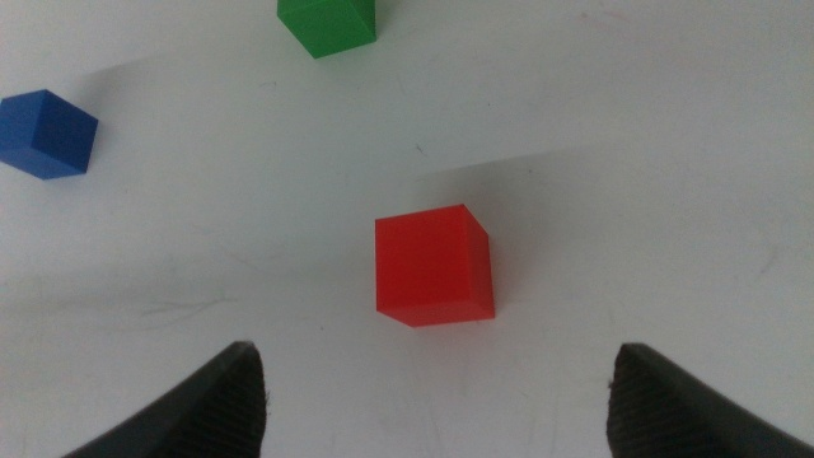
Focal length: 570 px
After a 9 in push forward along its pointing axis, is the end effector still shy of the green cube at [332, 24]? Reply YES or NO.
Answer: YES
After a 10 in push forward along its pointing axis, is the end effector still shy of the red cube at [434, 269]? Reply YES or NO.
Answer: NO
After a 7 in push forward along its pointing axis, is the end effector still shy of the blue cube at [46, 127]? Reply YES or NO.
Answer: YES
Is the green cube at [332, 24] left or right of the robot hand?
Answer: left
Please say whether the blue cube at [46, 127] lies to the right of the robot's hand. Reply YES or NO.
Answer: NO
